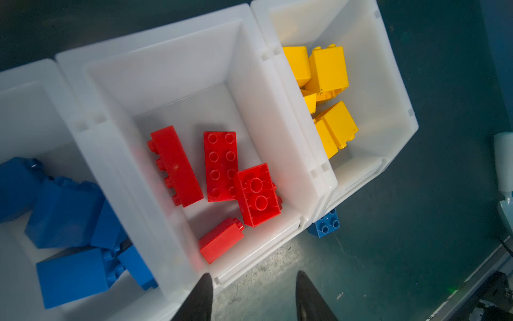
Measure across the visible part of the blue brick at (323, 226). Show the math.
True size ≈ 3.5 cm
Edges: (313, 234), (337, 217)
Apparent size = √((337 − 313)² + (234 − 217)²) = 29 px
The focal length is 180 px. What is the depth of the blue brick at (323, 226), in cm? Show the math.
Distance = focal length × true size ÷ apparent size = 180 × 3.5 ÷ 29 = 21.7 cm
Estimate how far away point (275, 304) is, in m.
0.210
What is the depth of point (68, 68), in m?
0.096
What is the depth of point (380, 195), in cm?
26.0
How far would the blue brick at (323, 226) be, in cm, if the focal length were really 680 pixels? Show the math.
Distance = focal length × true size ÷ apparent size = 680 × 3.5 ÷ 29 = 82.1 cm
